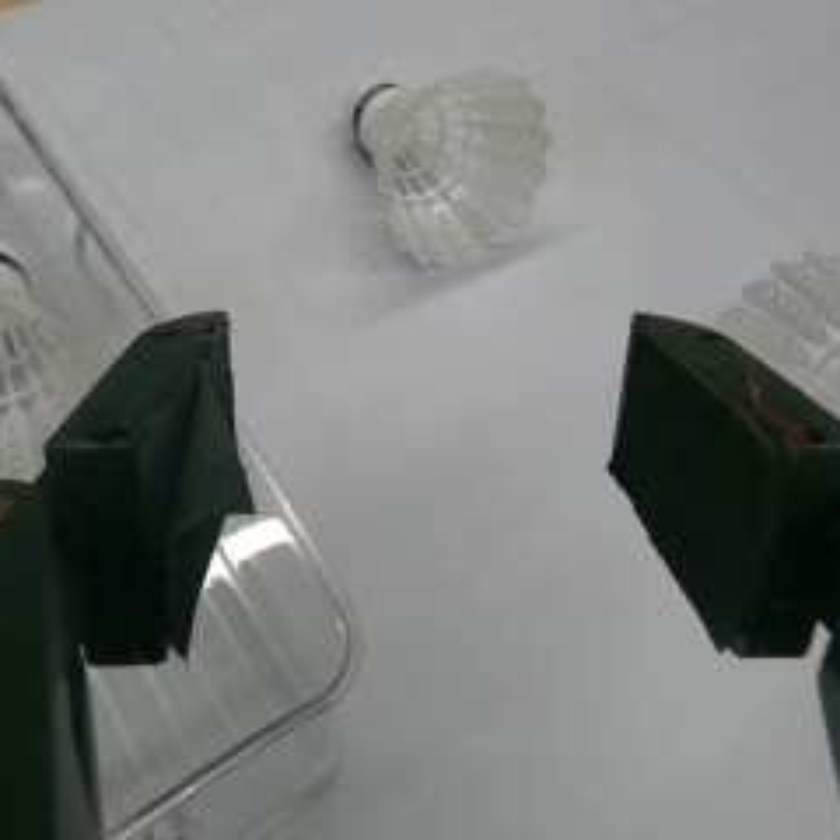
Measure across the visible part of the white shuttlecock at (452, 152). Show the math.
Actual span ≈ 5.9 cm
Edges: (444, 81), (465, 262)
Apparent span = √((465 − 444)² + (262 − 81)²) = 182 px
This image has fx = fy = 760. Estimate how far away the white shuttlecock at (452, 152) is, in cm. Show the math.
Distance = focal length × actual span ÷ apparent span = 760 × 5.9 ÷ 182 = 24.6 cm
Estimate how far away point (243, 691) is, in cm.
17.8
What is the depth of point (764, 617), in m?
0.082
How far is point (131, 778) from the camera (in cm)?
16.6
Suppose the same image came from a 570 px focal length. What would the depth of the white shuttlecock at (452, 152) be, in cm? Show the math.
Distance = focal length × actual span ÷ apparent span = 570 × 5.9 ÷ 182 = 18.5 cm
